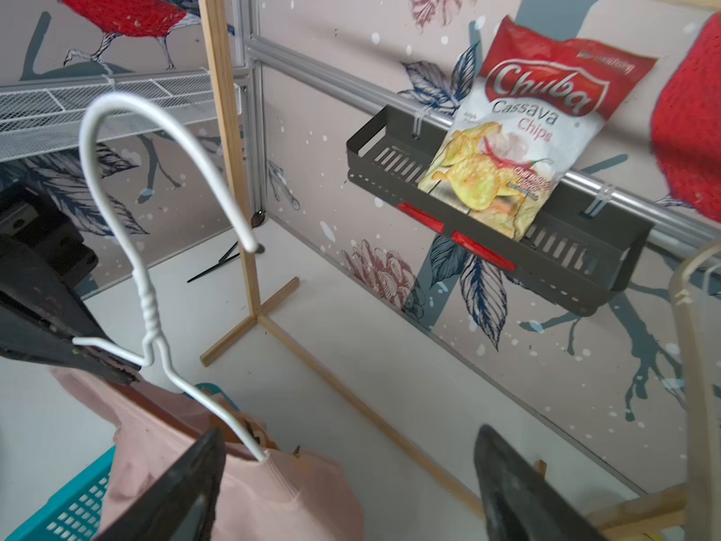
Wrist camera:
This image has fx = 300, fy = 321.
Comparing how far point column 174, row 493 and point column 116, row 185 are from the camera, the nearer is point column 174, row 493.
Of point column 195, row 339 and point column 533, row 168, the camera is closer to point column 533, row 168.
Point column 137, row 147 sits 619 mm from the camera.
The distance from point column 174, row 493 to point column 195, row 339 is 618 mm.
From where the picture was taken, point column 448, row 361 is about 692 mm away.
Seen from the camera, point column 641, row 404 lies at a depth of 565 mm.
